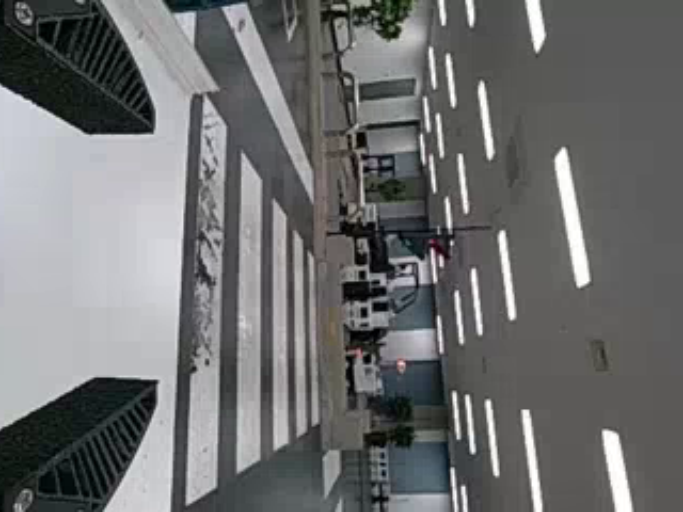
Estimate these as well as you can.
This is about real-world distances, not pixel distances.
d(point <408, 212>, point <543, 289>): 9.00 m
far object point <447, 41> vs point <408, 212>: point <408, 212>
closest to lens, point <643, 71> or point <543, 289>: point <643, 71>
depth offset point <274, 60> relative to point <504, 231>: -1.64 m
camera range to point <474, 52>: 7.60 m
